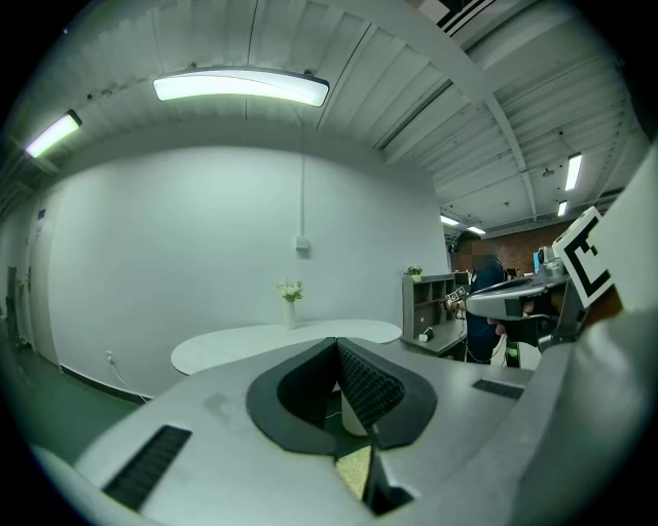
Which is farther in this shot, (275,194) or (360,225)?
(360,225)

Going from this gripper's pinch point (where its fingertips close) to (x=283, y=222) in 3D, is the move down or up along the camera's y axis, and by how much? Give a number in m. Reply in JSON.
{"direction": "up", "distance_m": 0.334}

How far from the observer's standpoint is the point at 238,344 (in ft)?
2.032

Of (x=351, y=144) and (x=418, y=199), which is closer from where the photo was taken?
(x=351, y=144)

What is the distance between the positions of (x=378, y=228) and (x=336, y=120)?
1076 millimetres

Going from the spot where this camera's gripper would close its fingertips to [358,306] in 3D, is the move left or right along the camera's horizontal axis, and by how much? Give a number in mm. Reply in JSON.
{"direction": "right", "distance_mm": 204}

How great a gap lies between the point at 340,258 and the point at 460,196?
2.904 metres

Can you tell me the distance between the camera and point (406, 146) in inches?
48.07

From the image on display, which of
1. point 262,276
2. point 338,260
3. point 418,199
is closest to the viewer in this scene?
point 262,276

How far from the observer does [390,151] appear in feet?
4.535

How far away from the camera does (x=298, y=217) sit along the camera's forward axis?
1.072 metres

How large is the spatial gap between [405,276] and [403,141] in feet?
4.415

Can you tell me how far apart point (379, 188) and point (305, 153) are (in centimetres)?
75.8

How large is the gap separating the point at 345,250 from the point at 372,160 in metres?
1.026

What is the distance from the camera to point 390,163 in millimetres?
1492

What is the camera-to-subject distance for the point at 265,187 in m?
0.992

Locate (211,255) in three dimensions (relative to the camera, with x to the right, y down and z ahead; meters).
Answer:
(-0.750, -0.048, 0.827)

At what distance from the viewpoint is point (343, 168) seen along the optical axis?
125.7 cm

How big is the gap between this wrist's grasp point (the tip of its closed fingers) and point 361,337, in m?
0.709

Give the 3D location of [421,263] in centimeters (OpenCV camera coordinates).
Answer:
(95.3, 0.6, 152.3)

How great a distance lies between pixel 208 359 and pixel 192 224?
816 mm

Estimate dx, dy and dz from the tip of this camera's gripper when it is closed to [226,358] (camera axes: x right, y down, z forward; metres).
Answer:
(-0.424, 0.325, 0.380)

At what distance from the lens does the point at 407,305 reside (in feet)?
4.383

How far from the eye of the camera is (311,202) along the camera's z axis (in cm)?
111.6

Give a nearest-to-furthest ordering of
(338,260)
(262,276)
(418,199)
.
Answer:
1. (262,276)
2. (338,260)
3. (418,199)

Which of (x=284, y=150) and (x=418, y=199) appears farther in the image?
(x=418, y=199)

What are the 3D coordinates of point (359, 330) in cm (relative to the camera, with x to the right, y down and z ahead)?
(15.9, 38.7, 84.0)
